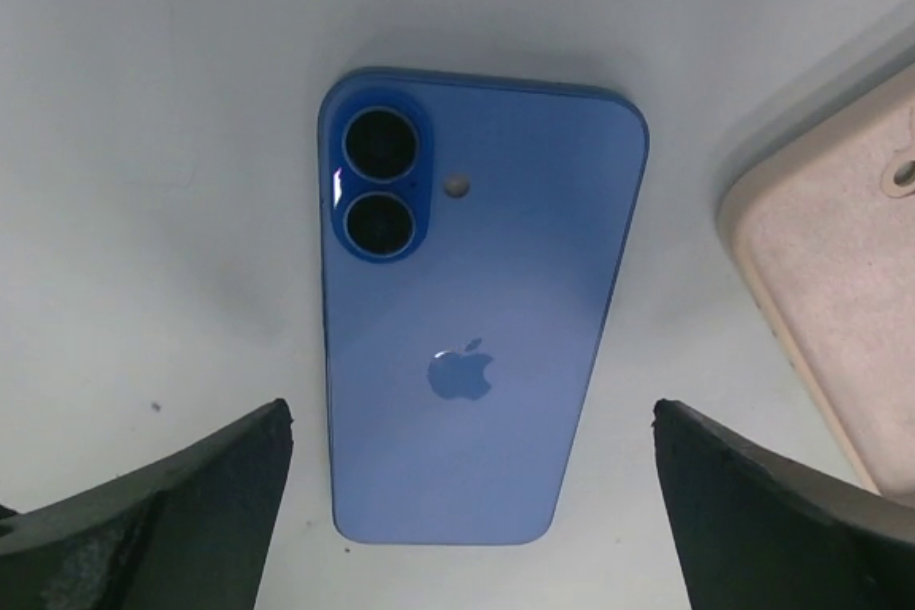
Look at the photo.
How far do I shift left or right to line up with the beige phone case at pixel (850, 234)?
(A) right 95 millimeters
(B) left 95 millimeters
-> A
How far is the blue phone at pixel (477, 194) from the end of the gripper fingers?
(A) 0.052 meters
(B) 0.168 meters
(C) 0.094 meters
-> A
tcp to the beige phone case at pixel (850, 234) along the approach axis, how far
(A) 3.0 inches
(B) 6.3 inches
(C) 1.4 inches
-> C
